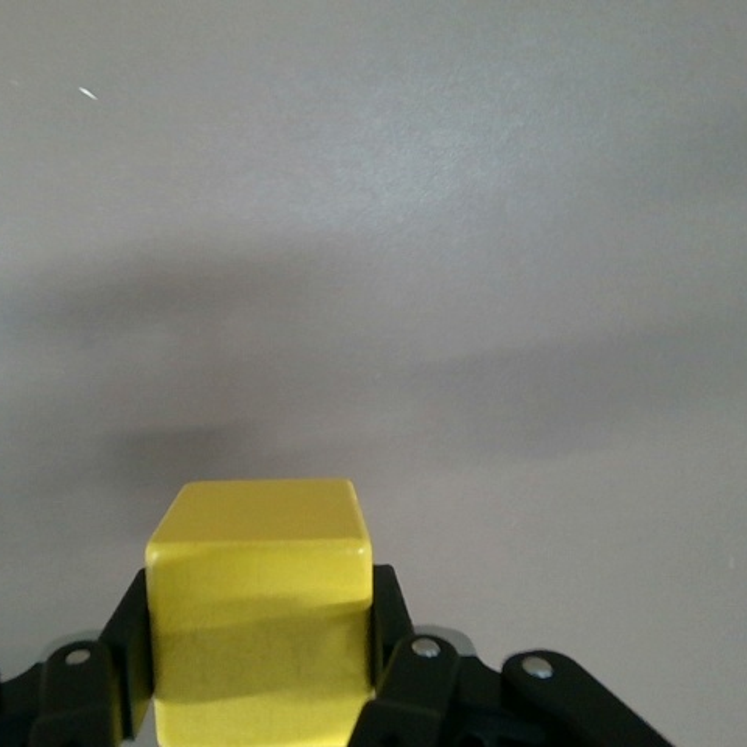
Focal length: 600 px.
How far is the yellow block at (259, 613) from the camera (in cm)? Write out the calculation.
Real size ≈ 4.7 cm
Opposite edges: (151, 616), (367, 611)
Size in the image = √((367 − 151)² + (616 − 611)²) = 216 px
Distance = focal length × real size ÷ size in the image = 600 × 4.7 ÷ 216 = 13.1 cm
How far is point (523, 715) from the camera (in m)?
0.099
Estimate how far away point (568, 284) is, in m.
0.270
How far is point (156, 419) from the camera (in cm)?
28.3
